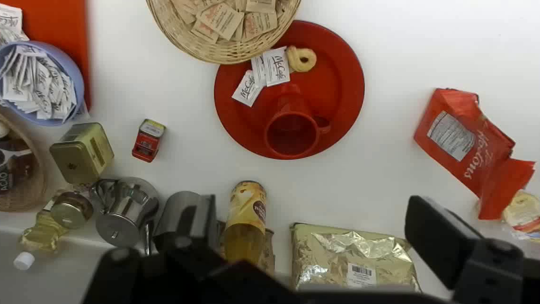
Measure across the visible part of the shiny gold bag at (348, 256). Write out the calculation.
Real size ≈ 26.0 cm
Endpoints: (291, 255), (412, 259)
Size in the image = √((412 − 291)² + (259 − 255)²) = 121 px
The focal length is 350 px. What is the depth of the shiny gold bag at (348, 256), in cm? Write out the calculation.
Depth = focal length × real size / size in the image = 350 × 26.0 / 121 = 75.2 cm
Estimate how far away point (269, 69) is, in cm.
59.7
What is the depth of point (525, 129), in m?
0.621
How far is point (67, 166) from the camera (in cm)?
67.0
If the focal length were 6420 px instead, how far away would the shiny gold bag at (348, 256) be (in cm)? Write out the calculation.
Depth = focal length × real size / size in the image = 6420 × 26.0 / 121 = 1379.5 cm
